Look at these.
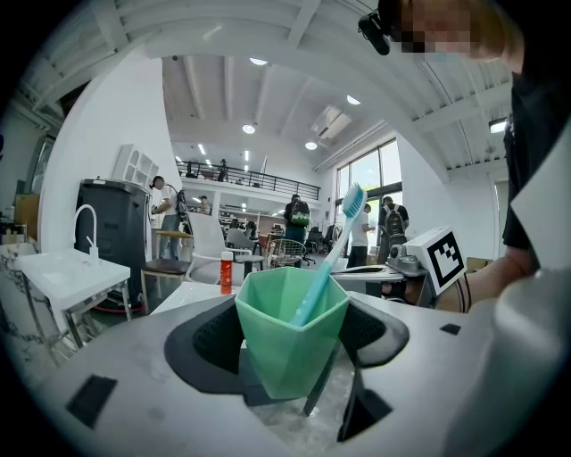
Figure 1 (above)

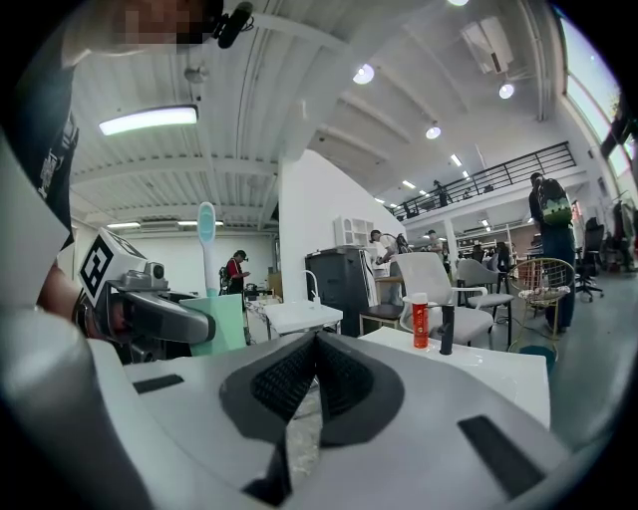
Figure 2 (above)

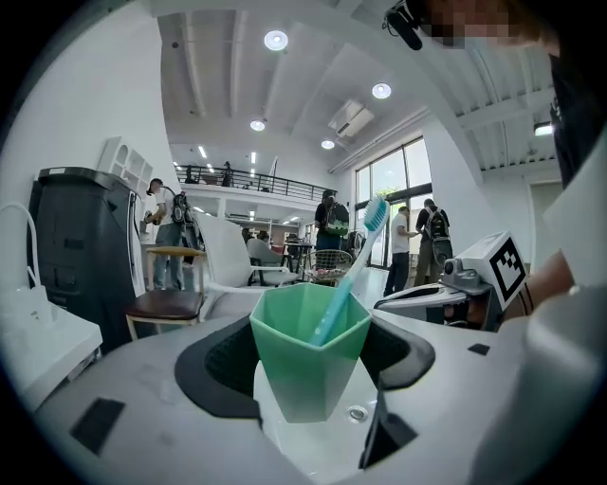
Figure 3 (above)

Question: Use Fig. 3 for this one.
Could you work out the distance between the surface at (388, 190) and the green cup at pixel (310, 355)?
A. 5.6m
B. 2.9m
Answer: A

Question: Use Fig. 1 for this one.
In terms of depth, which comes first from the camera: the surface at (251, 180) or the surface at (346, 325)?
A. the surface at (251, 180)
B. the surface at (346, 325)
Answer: B

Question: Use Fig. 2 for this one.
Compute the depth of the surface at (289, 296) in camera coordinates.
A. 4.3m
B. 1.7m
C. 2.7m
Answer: B

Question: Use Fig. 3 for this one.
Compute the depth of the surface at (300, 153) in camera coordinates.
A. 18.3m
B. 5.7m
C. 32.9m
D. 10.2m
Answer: B

